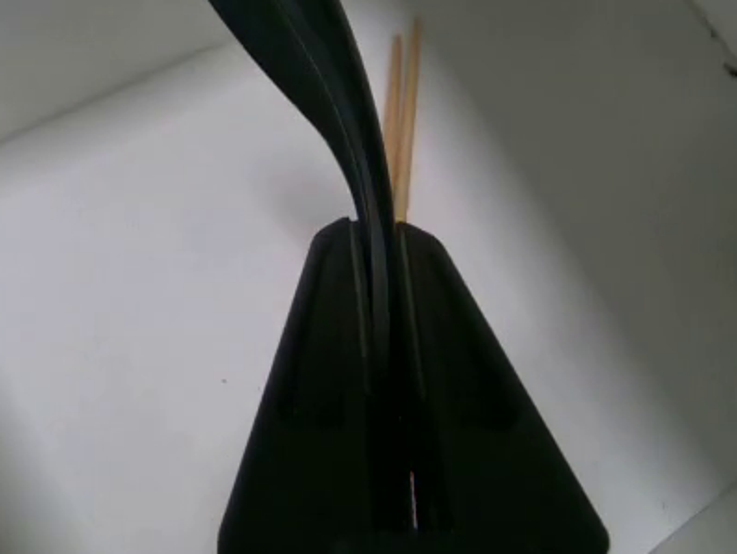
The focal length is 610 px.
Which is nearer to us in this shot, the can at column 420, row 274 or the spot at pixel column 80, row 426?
Can not found.
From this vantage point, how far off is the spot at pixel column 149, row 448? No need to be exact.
24 cm.
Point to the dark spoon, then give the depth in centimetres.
column 294, row 38, 11 cm
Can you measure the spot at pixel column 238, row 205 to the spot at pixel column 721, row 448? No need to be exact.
23 cm.
